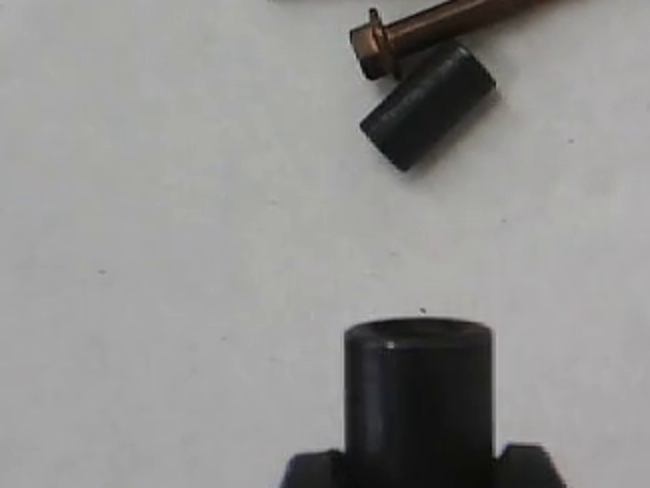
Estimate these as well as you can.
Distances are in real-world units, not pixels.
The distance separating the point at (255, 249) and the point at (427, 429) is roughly 15.8 cm.
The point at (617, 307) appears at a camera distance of 23.1 cm.
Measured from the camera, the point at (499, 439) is 23.7 cm away.
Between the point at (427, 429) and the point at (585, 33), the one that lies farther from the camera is the point at (585, 33).
